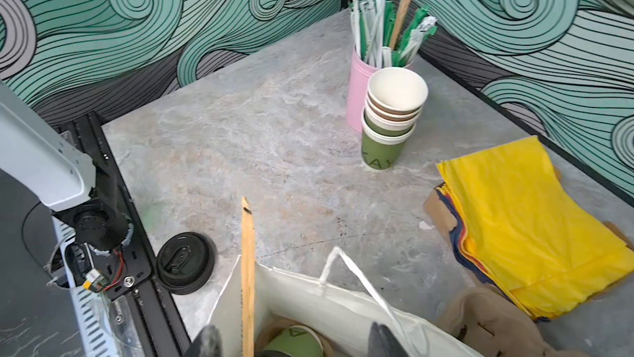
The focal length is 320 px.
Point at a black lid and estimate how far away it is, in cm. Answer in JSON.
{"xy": [183, 257], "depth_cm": 50.6}
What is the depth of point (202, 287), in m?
0.51
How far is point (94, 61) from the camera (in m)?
0.68
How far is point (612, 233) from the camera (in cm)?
48.6
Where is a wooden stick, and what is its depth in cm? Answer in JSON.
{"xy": [405, 0], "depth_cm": 53.9}
